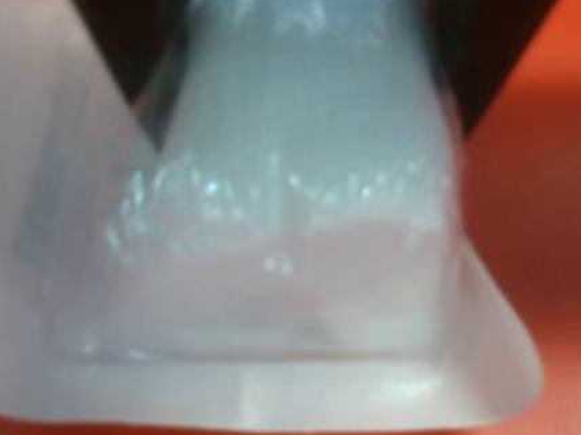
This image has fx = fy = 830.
the spot at [529, 393] distance from lens ... 9.9 centimetres.
the spot at [539, 232] distance from lens ... 11.0 centimetres.
the spot at [187, 362] distance from lens ... 9.2 centimetres.
the spot at [60, 338] distance from lens ... 9.4 centimetres.
the spot at [563, 30] distance from lens ... 12.6 centimetres.
